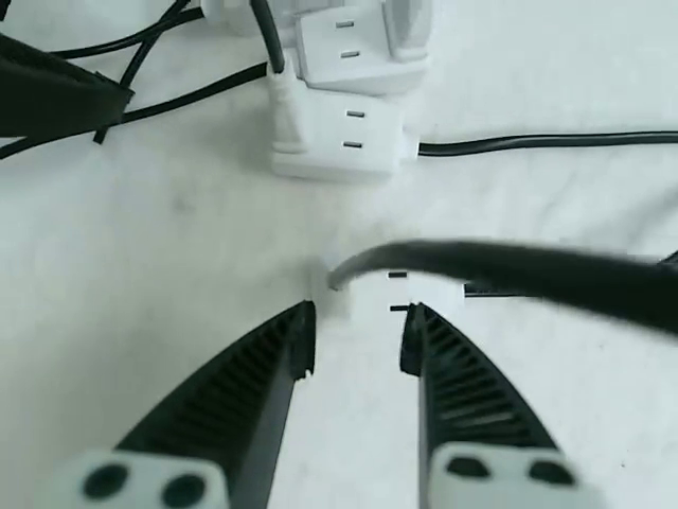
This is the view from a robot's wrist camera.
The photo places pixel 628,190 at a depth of 19.2 cm.
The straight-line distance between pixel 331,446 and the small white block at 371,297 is 5.8 cm.
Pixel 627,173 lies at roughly 19.3 cm from the camera.
